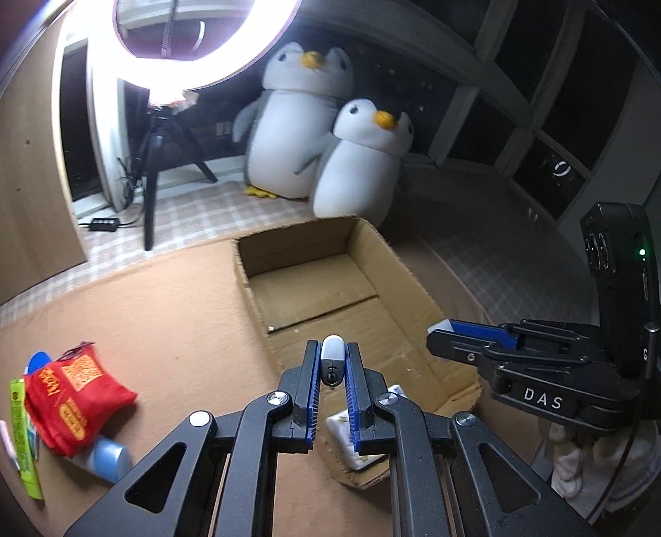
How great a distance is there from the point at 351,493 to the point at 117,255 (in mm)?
411

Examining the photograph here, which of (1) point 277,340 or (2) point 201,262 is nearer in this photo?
(1) point 277,340

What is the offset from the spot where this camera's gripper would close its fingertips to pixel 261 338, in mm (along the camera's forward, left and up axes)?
(114, 70, -23)

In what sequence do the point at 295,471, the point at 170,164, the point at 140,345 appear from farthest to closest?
the point at 170,164, the point at 140,345, the point at 295,471

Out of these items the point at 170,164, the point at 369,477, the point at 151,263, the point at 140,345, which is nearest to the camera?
the point at 369,477

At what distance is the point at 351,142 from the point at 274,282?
0.197 meters

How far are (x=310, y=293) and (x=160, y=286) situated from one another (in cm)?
18.9

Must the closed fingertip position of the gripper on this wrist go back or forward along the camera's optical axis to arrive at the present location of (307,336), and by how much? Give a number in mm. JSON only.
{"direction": "forward", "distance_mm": 137}

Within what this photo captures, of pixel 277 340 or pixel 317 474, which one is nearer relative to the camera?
pixel 317 474

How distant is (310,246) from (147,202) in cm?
23.6

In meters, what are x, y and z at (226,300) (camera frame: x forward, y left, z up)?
(0.275, 0.120, -0.022)

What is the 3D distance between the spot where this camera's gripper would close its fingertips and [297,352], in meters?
0.134

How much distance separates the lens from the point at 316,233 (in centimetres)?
30.9

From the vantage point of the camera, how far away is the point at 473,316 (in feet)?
1.155

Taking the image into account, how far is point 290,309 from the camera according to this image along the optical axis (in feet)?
0.926

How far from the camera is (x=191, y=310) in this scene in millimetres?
255

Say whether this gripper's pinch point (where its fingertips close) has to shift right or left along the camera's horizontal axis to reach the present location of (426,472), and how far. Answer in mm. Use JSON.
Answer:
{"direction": "right", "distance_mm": 21}

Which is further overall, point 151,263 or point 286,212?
point 286,212

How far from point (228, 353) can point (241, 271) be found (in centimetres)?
8.7

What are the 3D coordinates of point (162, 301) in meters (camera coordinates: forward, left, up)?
(0.249, 0.197, -0.024)

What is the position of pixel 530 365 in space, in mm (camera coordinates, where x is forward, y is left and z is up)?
(91, -98, -41)

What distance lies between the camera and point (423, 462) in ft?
0.149

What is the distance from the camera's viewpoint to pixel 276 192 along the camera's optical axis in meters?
0.408

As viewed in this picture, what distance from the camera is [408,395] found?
24.6 centimetres

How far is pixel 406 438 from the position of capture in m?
0.055

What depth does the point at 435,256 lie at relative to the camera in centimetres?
42.1

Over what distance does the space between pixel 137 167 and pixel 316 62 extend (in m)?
0.301
